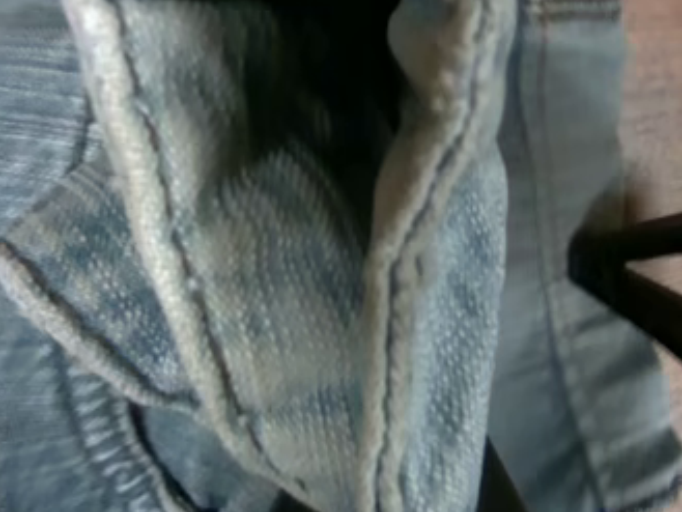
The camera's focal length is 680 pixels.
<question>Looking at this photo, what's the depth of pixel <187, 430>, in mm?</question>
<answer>198 millimetres</answer>
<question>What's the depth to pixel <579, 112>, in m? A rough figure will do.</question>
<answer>0.23 metres</answer>
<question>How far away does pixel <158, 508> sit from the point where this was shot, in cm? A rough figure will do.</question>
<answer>20 centimetres</answer>
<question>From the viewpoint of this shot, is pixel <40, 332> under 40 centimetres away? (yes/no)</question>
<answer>Yes</answer>
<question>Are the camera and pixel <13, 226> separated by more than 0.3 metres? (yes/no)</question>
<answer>No</answer>
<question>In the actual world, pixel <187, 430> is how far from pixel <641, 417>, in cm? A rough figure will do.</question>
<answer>17 centimetres</answer>
